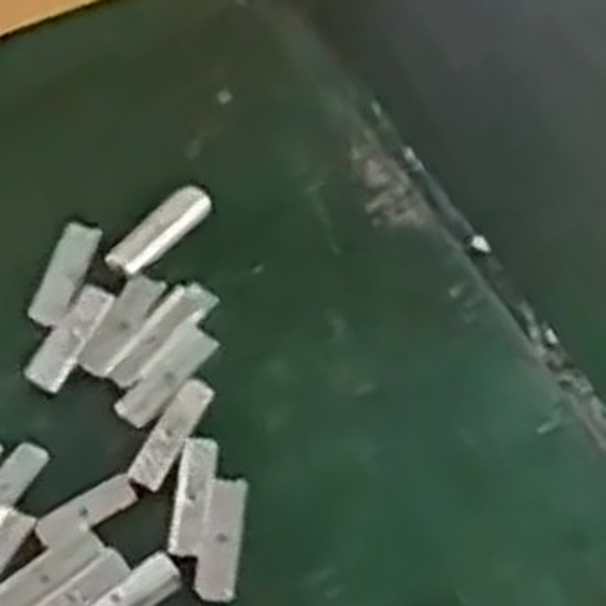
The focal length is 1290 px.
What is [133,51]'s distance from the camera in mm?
379

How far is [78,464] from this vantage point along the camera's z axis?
1.025ft

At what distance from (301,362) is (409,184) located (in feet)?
0.207

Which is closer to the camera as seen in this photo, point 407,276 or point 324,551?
point 324,551

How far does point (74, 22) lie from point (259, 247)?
0.099 meters

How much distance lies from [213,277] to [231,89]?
0.064 metres

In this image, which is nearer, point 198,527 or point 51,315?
point 198,527

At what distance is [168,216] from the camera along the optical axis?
342 millimetres

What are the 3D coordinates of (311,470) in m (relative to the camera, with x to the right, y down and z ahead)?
(0.002, 0.040, 0.308)

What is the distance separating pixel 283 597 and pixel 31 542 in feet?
0.203

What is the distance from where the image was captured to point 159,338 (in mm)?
327

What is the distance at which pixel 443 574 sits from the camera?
29.2cm

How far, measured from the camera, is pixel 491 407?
1.038ft

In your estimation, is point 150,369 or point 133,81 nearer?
point 150,369

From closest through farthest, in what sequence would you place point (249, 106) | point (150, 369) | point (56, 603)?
1. point (56, 603)
2. point (150, 369)
3. point (249, 106)

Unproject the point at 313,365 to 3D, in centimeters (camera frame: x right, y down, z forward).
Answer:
(0.3, 1.6, 32.2)

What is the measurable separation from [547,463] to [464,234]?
70 millimetres

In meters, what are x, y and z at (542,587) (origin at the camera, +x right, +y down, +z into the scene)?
(0.055, 0.065, 0.292)

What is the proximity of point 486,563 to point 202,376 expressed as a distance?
0.084m

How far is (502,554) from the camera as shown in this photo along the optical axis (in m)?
0.295

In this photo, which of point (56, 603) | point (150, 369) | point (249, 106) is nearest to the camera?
point (56, 603)

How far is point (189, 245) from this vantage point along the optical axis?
33.8 centimetres

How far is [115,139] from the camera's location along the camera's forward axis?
1.188 ft
